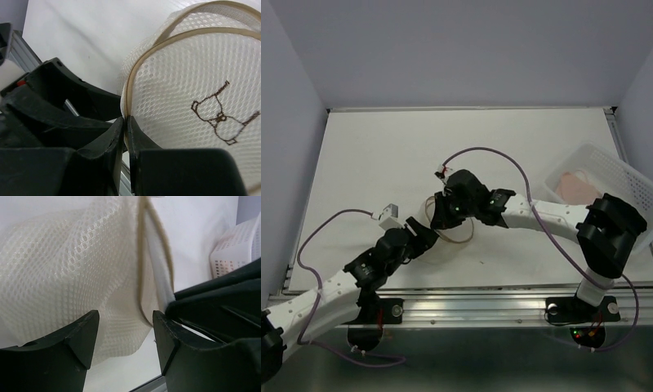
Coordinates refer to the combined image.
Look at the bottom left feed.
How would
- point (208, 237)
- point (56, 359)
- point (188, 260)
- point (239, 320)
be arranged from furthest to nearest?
point (208, 237) → point (188, 260) → point (239, 320) → point (56, 359)

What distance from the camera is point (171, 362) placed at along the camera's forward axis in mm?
85

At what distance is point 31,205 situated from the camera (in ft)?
0.446

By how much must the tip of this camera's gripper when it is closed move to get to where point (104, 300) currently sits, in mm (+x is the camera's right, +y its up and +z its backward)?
(-24, 12, -25)

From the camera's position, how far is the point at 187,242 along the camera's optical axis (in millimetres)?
355

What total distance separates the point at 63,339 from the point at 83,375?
0.039 m

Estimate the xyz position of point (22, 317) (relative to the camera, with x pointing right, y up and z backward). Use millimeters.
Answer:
(-87, -17, -127)

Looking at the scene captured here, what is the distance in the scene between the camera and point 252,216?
679 millimetres

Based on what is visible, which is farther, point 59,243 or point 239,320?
point 59,243

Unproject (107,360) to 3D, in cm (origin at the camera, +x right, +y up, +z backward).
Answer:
(-3.2, -8.6, -21.4)

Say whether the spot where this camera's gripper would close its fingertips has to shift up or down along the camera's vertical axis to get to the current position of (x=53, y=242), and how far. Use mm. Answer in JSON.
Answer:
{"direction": "up", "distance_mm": 66}

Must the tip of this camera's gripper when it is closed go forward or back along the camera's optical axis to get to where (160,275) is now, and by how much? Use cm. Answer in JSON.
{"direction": "back", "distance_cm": 2.8}

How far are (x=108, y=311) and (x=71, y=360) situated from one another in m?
0.101

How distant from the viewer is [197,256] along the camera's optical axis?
398 millimetres

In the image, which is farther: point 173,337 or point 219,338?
point 219,338

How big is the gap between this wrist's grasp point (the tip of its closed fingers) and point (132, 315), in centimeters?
5.4

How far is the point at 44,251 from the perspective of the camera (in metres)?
0.139

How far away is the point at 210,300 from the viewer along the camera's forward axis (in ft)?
0.339

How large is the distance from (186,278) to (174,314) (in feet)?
0.884

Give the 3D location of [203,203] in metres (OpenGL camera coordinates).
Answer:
(0.184, 0.237, -0.405)

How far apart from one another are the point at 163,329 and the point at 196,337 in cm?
2.4

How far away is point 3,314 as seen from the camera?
0.412 feet

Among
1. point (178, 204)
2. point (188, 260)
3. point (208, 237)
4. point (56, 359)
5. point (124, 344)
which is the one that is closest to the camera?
point (56, 359)

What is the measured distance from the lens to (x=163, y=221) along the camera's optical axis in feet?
0.920

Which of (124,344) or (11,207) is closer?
(11,207)

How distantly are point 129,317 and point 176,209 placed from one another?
24.2cm

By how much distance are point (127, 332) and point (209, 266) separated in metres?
0.382
